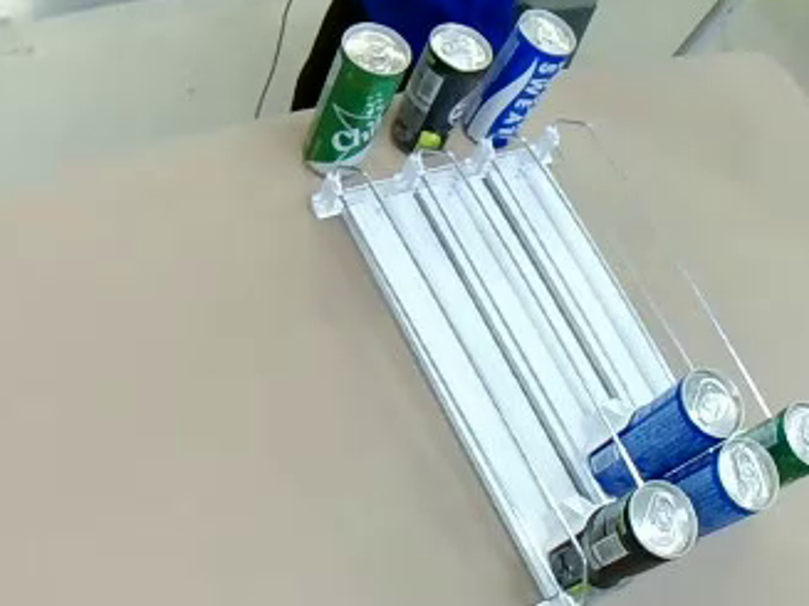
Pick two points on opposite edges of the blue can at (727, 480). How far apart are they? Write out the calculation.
Actual span ≈ 4.8 cm
Edge pixels: (712, 452), (746, 514)
Span in pixels = √((746 - 712)² + (514 - 452)²) = 71 px
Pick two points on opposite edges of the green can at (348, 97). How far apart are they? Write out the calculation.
Actual span ≈ 4.9 cm
Edge pixels: (325, 88), (385, 112)
Span in pixels = √((385 - 325)² + (112 - 88)²) = 65 px
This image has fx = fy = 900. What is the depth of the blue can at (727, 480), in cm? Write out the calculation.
Depth = focal length × actual span / span in pixels = 900 × 4.8 / 71 = 60.8 cm
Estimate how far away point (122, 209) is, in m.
0.634
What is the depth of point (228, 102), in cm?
181.6
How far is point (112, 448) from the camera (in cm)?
57.1
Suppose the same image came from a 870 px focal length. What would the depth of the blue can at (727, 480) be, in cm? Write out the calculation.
Depth = focal length × actual span / span in pixels = 870 × 4.8 / 71 = 58.8 cm
